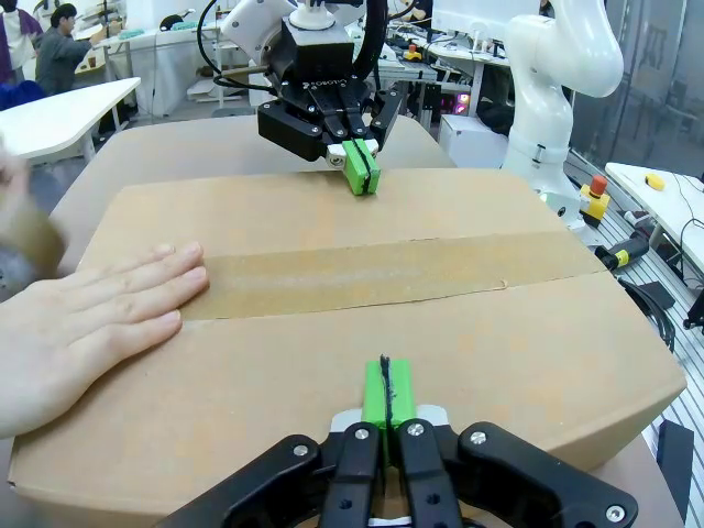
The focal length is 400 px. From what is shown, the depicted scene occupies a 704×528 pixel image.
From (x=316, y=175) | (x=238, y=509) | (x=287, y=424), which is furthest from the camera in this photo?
(x=316, y=175)

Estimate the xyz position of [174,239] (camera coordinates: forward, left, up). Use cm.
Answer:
(23.5, 11.8, 2.8)

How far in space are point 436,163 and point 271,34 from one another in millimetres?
343

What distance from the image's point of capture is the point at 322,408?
15.9 cm

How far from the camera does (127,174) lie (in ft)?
1.663

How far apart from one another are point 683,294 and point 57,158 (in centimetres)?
377.0

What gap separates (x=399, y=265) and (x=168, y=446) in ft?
0.507

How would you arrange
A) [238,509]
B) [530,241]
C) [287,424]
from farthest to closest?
[530,241] > [287,424] > [238,509]

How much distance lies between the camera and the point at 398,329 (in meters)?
0.193

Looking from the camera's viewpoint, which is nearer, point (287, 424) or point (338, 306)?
point (287, 424)

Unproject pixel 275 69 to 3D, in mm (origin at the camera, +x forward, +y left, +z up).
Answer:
(317, 74, 191)

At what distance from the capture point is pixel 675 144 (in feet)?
6.937

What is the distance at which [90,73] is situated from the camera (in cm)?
245.6

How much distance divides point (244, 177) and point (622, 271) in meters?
0.685

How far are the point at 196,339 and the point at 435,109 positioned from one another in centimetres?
218.0

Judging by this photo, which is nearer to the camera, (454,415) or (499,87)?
(454,415)

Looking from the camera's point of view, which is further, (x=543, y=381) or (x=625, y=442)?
(x=625, y=442)

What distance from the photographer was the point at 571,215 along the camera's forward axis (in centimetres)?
69.3

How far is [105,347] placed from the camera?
15.3 cm

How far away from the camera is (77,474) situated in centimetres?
12.0

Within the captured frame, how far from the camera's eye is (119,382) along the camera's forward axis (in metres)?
0.153

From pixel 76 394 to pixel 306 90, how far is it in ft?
0.904

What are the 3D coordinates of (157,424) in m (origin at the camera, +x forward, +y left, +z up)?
(0.140, 0.081, -0.058)
